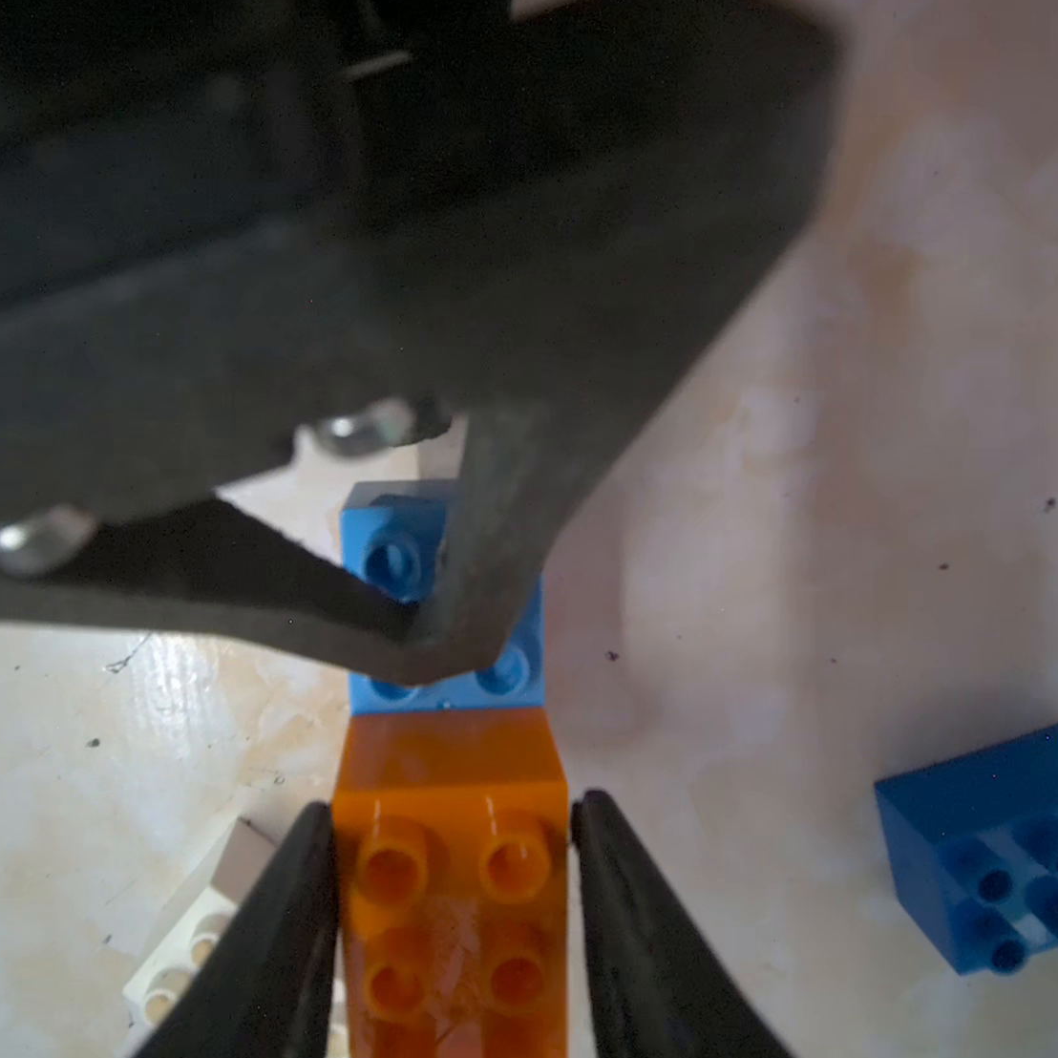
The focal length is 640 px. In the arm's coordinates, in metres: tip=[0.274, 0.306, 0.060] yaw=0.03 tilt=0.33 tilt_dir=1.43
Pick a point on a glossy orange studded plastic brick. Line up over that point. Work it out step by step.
Glossy orange studded plastic brick: pixel (456, 921)
Going straight down, the gripper lands at: (463, 840)
Offset right in the image ≈ -0.001 m
Offset up in the image ≈ -0.006 m
Image right, in the arm's axes = (cos(yaw), sin(yaw)) = (cos(0.03), sin(0.03)) = (1.000, 0.030)
Image up, in the arm's axes = (-sin(yaw), cos(yaw)) = (-0.030, 1.000)
Move = offset right · image right + offset up · image up = -0.001 · (1.000, 0.030) + (-0.006) · (-0.030, 1.000) = (-0.001, -0.006) m
New position = tip + move = (0.274, 0.306) + (-0.001, -0.006) = (0.273, 0.300) m
Distance to move = √((-0.001)² + (-0.006)²) = 0.006 m
Lined up already (within 0.02 m)? 0.006 < 0.02, so yes
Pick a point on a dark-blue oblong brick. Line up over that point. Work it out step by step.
Dark-blue oblong brick: pixel (1029, 835)
Going straight down, the gripper lands at: (463, 840)
Offset right in the image ≈ 0.121 m
Offset up in the image ≈ -0.025 m
Image right, in the arm's axes = (cos(yaw), sin(yaw)) = (cos(0.03), sin(0.03)) = (1.000, 0.030)
Image up, in the arm's axes = (-sin(yaw), cos(yaw)) = (-0.030, 1.000)
Move = offset right · image right + offset up · image up = 0.121 · (1.000, 0.030) + (-0.025) · (-0.030, 1.000) = (0.122, -0.021) m
New position = tip + move = (0.274, 0.306) + (0.122, -0.021) = (0.396, 0.285) m
Distance to move = √(0.122² + (-0.021)²) = 0.124 m
Lined up already (within 0.02 m)? 0.124 ≥ 0.02, so no
